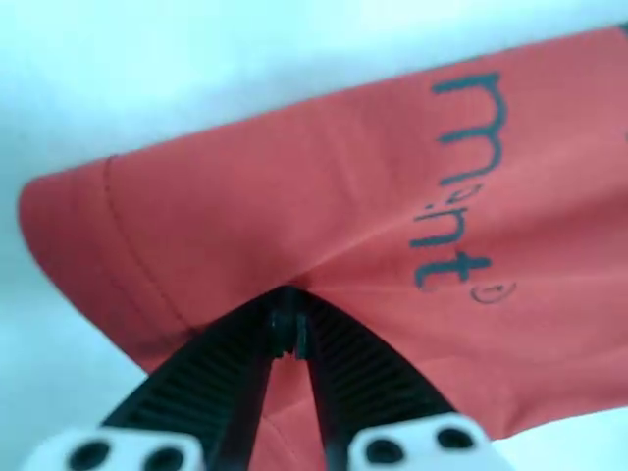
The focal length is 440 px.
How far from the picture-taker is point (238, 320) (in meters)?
0.116

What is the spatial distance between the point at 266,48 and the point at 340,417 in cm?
8.5

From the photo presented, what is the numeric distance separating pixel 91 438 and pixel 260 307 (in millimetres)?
55

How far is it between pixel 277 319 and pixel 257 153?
4.3cm

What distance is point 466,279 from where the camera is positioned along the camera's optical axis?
0.135 metres

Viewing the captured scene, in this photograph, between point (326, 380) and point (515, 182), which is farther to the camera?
point (515, 182)

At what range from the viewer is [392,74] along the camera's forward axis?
11.3 centimetres

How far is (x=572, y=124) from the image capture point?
0.382ft

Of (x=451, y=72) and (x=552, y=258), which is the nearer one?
(x=451, y=72)

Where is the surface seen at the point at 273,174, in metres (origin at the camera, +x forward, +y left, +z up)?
(0.113, 0.010, 0.015)

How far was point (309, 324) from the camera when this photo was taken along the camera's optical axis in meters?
0.114

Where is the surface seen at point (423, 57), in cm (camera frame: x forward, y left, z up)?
(11.2, -2.8, 4.4)

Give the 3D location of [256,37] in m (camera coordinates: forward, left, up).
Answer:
(0.106, 0.014, 0.047)

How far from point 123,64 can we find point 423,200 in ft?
0.274

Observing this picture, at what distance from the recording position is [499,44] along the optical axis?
112 millimetres

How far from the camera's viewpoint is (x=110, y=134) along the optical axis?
0.114 metres

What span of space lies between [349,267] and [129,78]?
0.250ft

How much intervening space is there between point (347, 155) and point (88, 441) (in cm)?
8.2

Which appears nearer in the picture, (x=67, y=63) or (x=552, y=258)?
(x=67, y=63)

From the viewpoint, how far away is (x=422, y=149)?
11.7cm

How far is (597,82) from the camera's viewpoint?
4.46 inches
